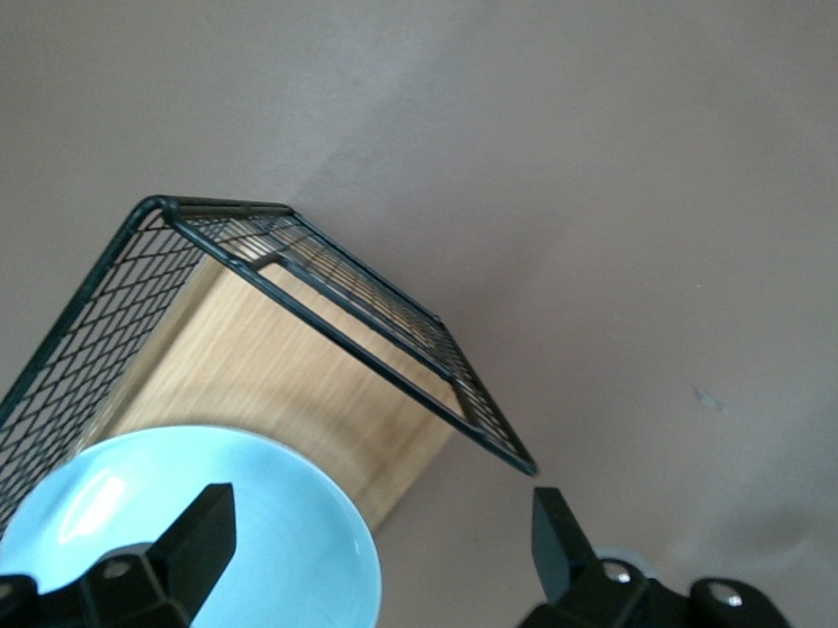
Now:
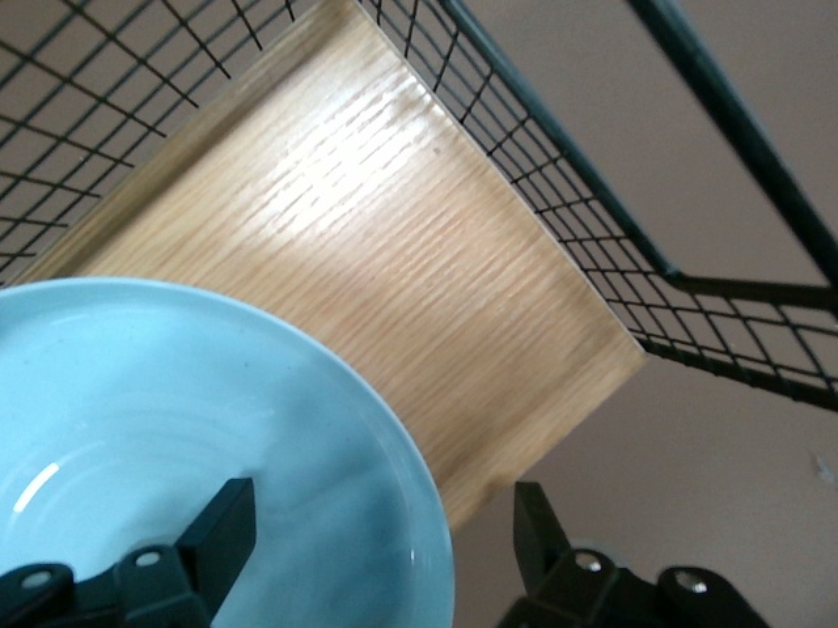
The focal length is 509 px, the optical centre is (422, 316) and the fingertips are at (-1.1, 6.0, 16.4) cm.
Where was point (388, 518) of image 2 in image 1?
[338, 532]
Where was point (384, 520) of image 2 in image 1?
[336, 533]
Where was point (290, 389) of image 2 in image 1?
[255, 458]
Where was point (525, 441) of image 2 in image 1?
[412, 460]
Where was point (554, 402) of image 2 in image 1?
[424, 434]
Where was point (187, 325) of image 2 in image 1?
[192, 438]
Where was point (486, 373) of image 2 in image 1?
[378, 425]
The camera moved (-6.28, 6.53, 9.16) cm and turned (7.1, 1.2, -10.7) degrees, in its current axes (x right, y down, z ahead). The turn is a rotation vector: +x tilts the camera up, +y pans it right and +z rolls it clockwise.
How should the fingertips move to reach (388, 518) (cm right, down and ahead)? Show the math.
Same point in image 1: (338, 532)
Lens distortion: small
Without the rotation = (338, 532) rotated by (-7.1, -1.2, 10.7) degrees = (274, 590)
Shift in x = 274 - 388 = -114 px
Pixels from centre = 274 - 422 = -148 px
Depth = (focal length * move right - pixels from centre * move ahead) / shift = (509 * (-6.28) - (-148) * 9.16) / (-114) = (-3196.52 - (-1355.68)) / (-114) = -1840.84 / (-114) = 16.1 cm
Right of the camera = (x - centre x) * depth / focal length = (388 - 422) * 16.1 / 509 = -1.1 cm
Down from the camera = (y - centre y) * depth / focal length = (518 - 316) * 16.1 / 509 = 6.4 cm
From the fingertips = (right, down, depth) - fingertips = (-1.1, 6.4, 16.1) - (-1.1, 6.0, 16.4) = (0.0, 0.4, -0.3) cm
Is that point where the fingertips would close? yes
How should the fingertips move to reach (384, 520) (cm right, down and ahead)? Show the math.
Same point in image 1: (336, 533)
Lens distortion: small
Without the rotation = (336, 533) rotated by (-7.1, -1.2, 10.7) degrees = (272, 590)
Shift in x = 272 - 384 = -112 px
Pixels from centre = 272 - 422 = -150 px
Depth = (focal length * move right - pixels from centre * move ahead) / shift = (509 * (-6.28) - (-150) * 9.16) / (-112) = (-3196.52 - (-1374)) / (-112) = -1822.52 / (-112) = 16.3 cm
Right of the camera = (x - centre x) * depth / focal length = (384 - 422) * 16.3 / 509 = -1.2 cm
Down from the camera = (y - centre y) * depth / focal length = (520 - 316) * 16.3 / 509 = 6.5 cm
From the fingertips = (right, down, depth) - fingertips = (-1.2, 6.5, 16.3) - (-1.1, 6.0, 16.4) = (-0.1, 0.5, -0.1) cm
Is that point where the fingertips would close? yes
